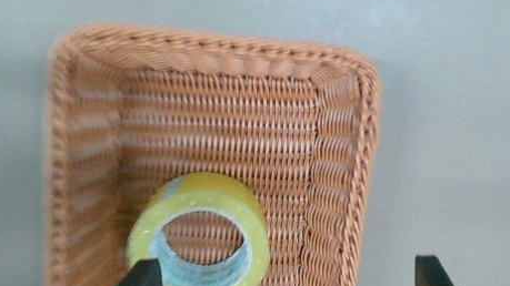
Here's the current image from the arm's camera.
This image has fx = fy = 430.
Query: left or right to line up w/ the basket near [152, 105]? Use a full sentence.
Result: The basket is positioned to the gripper's left.
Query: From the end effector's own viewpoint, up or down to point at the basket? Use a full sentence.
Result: Seen from the hand camera, aiming at the basket calls for a shift up.
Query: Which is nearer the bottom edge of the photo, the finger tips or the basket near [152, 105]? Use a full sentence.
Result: The finger tips are nearer the bottom of the photo than the basket near [152, 105].
